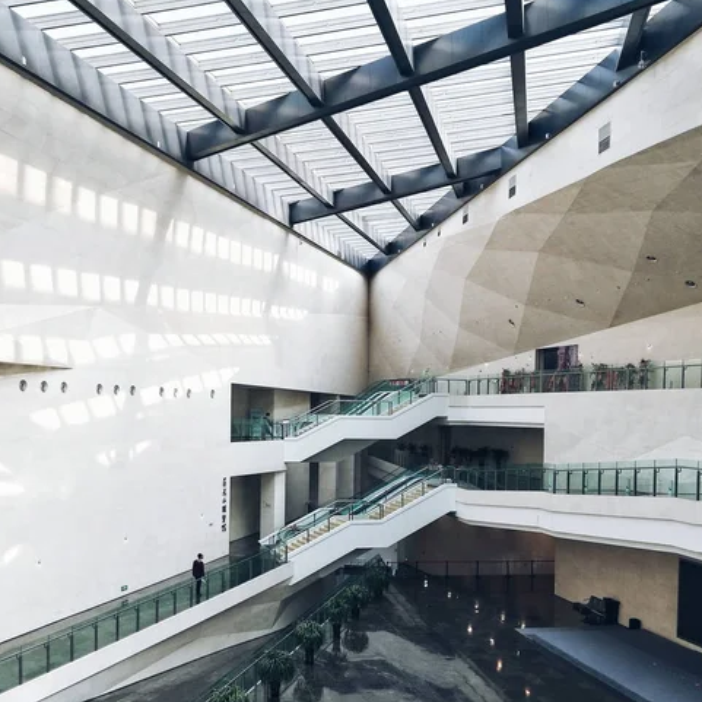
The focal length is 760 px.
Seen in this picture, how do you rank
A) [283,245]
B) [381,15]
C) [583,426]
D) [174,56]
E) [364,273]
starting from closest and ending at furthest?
[381,15], [174,56], [583,426], [283,245], [364,273]

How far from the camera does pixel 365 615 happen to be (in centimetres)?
2268

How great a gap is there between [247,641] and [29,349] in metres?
10.7

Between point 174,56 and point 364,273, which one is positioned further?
point 364,273

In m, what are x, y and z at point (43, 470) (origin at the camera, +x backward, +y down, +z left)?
(-15.26, 2.39, 6.17)

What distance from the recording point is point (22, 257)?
47.0 feet

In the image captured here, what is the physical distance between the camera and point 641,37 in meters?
15.1

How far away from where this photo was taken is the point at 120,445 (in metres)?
17.6

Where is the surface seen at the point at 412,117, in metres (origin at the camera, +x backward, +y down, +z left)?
(-19.52, -6.09, -1.60)

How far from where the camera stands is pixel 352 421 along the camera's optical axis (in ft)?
81.6

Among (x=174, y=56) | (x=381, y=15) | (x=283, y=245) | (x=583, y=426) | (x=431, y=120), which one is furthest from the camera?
(x=283, y=245)

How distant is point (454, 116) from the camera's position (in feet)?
64.9

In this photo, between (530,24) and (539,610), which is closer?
(530,24)

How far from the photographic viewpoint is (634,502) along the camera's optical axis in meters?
17.6

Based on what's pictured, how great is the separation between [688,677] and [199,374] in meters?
14.1

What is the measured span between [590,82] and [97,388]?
13384mm

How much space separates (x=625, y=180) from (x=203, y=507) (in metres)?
13.8

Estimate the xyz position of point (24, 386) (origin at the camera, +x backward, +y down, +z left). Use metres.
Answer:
(-14.81, 0.68, 6.37)

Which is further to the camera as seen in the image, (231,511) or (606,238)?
(231,511)

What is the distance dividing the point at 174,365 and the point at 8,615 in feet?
24.0

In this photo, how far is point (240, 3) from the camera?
40.0ft

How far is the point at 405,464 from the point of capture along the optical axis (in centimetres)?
2808

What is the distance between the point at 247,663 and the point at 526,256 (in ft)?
48.0
